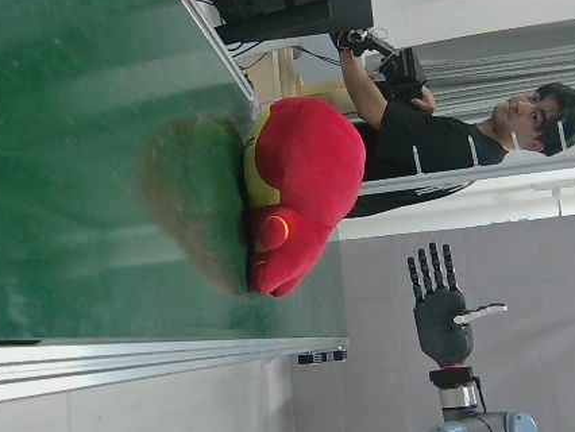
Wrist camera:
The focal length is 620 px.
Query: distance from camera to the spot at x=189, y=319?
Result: 0.386 m
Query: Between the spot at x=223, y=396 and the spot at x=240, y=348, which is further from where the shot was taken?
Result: the spot at x=223, y=396
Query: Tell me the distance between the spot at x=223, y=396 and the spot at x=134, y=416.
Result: 0.360 m
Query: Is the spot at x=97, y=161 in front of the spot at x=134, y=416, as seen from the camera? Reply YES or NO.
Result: YES
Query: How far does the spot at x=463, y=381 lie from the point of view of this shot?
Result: 1.281 m
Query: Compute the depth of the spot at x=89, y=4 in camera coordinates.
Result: 0.300 m
